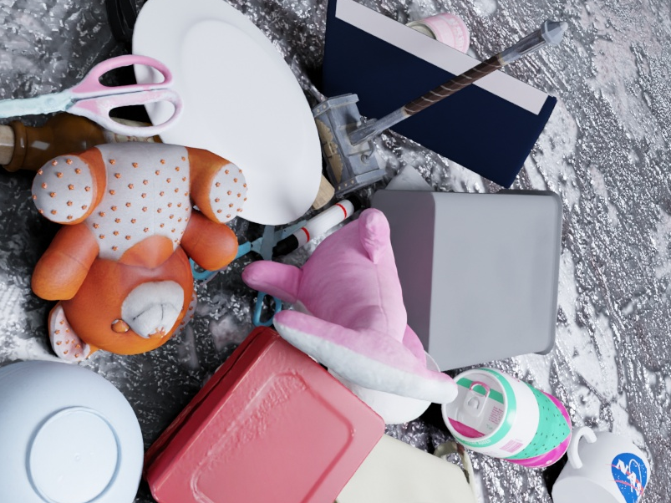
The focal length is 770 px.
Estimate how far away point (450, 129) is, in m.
0.698
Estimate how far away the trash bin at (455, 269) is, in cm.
84.3
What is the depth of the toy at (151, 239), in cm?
58.6
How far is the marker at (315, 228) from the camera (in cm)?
79.4
